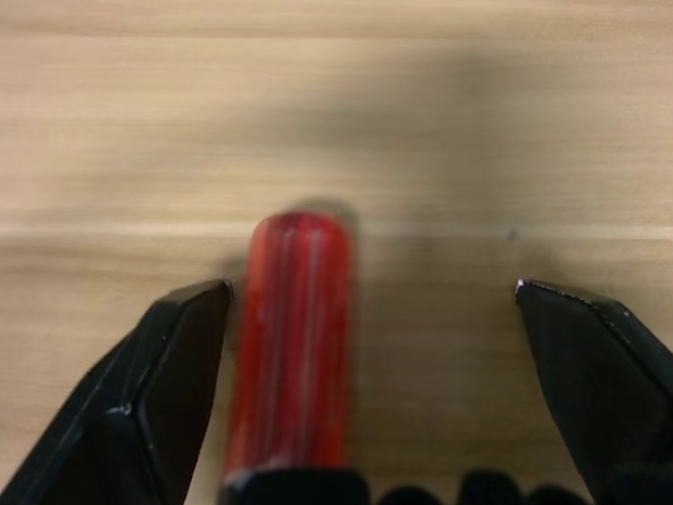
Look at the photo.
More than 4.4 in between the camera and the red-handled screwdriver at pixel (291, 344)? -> Nope.
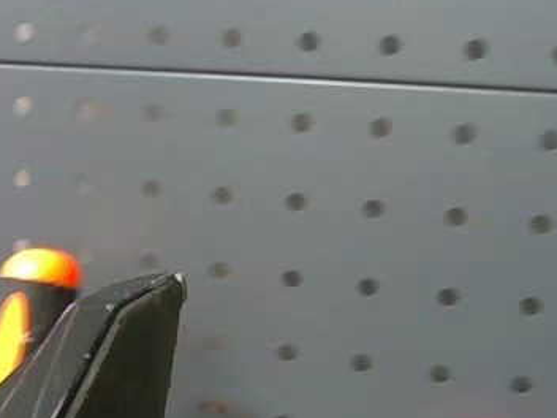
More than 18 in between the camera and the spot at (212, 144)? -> Nope.
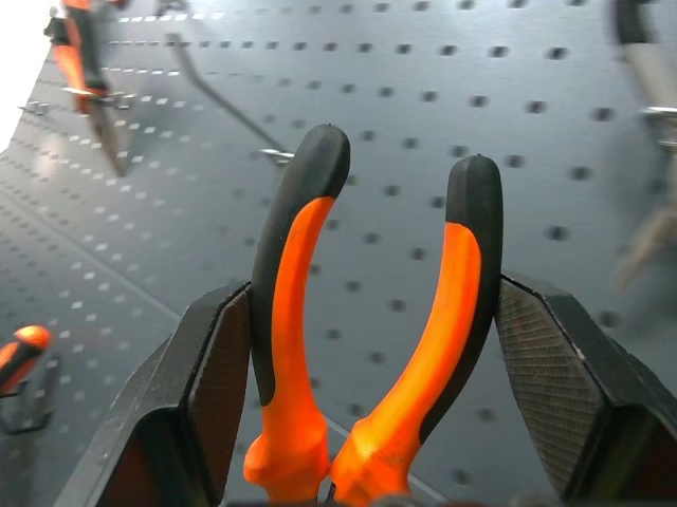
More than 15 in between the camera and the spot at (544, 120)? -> Nope.
